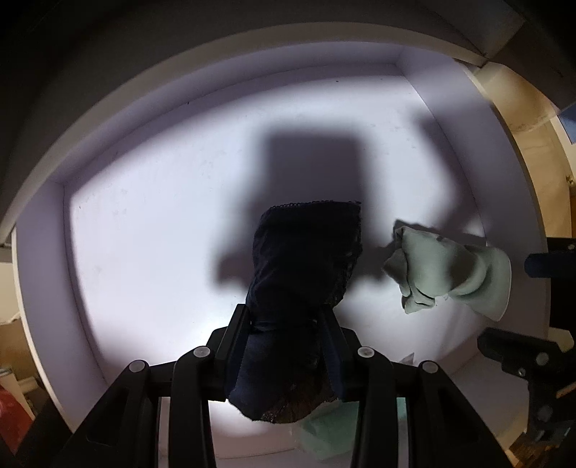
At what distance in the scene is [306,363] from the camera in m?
0.097

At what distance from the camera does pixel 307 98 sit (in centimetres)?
18.4

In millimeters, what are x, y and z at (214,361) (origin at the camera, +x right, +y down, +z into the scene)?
(-27, 43, 72)

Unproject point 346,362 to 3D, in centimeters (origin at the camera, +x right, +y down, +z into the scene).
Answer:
(2.3, 4.3, 7.1)

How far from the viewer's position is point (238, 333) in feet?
0.299

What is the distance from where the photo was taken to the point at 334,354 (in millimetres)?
78

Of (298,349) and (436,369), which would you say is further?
(298,349)

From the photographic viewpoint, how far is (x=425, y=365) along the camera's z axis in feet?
0.203

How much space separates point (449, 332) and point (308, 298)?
0.178 metres

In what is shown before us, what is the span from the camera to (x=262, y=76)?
7.41 inches

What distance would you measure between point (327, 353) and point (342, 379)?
0.020 meters

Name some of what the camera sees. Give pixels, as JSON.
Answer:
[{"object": "white drawer", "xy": [151, 252]}]

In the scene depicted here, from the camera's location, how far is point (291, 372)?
0.094 m

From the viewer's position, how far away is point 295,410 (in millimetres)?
89

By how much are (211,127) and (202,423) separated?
0.221 metres

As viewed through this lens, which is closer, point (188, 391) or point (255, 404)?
point (188, 391)

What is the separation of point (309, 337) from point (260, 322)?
2.6 cm

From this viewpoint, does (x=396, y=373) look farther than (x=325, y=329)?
No
